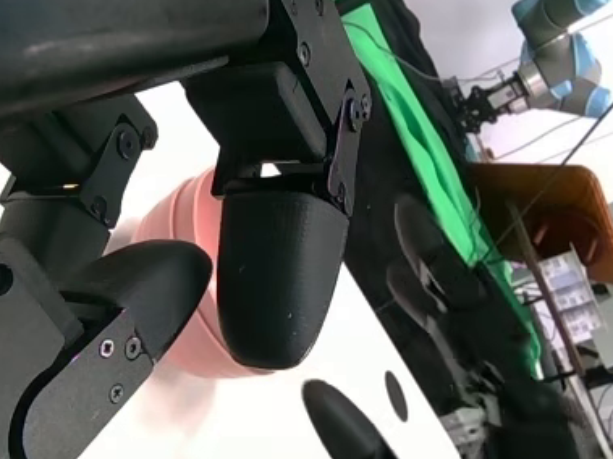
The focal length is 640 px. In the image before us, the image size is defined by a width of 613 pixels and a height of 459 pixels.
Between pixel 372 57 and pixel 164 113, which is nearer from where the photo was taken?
pixel 164 113

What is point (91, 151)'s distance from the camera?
0.14 m

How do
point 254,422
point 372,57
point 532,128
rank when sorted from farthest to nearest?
1. point 532,128
2. point 372,57
3. point 254,422

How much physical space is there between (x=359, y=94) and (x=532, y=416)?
0.14 metres

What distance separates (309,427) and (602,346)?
1.15 metres

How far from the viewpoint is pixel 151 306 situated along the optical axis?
11.9cm

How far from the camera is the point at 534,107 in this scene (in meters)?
1.40

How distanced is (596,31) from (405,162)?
1.33 meters

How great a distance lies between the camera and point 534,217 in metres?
1.23

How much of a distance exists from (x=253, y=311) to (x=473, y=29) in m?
1.98

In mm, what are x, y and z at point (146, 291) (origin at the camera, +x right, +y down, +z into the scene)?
(-30, 11, 118)

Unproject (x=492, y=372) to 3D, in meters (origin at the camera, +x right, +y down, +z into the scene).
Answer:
(0.066, 0.051, 0.232)

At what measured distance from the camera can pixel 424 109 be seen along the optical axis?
118.4 centimetres

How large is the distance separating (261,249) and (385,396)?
22.80 inches

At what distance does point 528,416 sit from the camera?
222mm

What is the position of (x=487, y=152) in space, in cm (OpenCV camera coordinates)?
(48.3, -20.7, 173.0)

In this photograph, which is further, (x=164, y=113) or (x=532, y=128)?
(x=532, y=128)

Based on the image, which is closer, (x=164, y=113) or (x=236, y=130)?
(x=236, y=130)

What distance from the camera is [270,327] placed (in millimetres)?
133

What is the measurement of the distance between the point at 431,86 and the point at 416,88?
0.18m

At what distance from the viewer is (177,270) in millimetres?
128

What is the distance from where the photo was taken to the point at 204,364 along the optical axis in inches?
12.84

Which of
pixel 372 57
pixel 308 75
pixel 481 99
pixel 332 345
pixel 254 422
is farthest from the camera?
pixel 481 99
